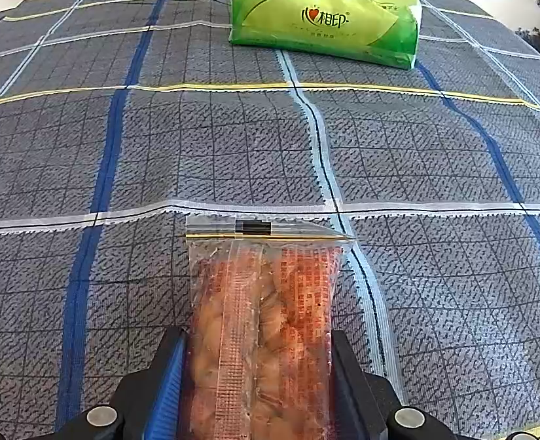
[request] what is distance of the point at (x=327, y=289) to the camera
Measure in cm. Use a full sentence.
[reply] From where the picture was taken, the point at (x=327, y=289) is about 11cm away.
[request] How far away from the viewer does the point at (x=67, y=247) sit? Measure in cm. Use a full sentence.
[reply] Relative to the camera, the point at (x=67, y=247) sits at a depth of 15cm.
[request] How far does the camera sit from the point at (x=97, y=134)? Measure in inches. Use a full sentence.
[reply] In camera coordinates, the point at (x=97, y=134) has a depth of 8in.
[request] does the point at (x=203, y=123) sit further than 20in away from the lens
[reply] nope
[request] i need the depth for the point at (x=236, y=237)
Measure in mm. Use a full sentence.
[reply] From the viewpoint of this photo, the point at (x=236, y=237) is 128mm away.
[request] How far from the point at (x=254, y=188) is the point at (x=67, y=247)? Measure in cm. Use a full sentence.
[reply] The actual distance between the point at (x=67, y=247) and the point at (x=254, y=188) is close to 8cm.
